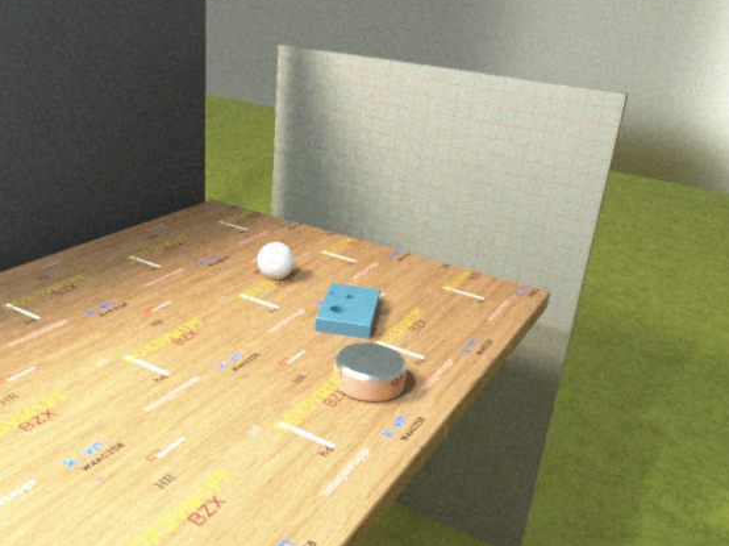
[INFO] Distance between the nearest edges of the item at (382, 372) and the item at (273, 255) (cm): 25.1
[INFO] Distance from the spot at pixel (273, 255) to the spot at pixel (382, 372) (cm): 33.6
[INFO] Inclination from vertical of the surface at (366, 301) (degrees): 90
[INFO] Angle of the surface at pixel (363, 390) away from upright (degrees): 0
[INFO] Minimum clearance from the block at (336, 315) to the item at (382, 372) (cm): 6.9
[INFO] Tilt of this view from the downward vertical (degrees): 67
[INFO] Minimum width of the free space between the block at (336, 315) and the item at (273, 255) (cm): 7.2
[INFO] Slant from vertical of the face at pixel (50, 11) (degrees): 0
